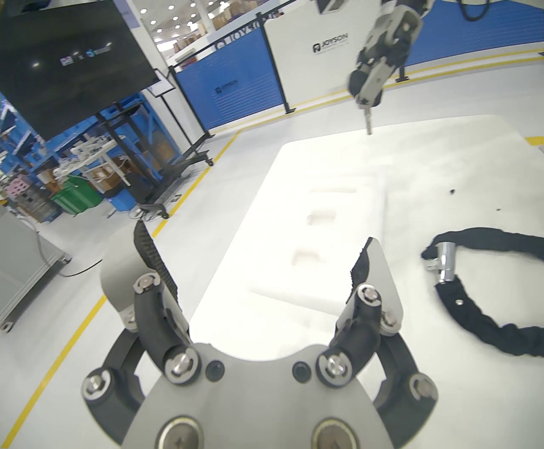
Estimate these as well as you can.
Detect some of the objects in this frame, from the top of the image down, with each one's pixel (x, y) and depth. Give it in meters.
brown cardboard box: [235, 9], 2.728 m
brown cardboard box: [219, 21], 2.971 m
white barrier panel: [315, 54], 2.393 m
blue barrier panel: [236, 80], 2.859 m
brown cardboard box: [162, 148], 2.904 m
brown cardboard box: [104, 176], 2.481 m
brown cardboard box: [46, 176], 3.638 m
black monitor stand: [149, 191], 2.182 m
green plastic bin: [76, 196], 3.422 m
blue plastic bin: [124, 201], 2.562 m

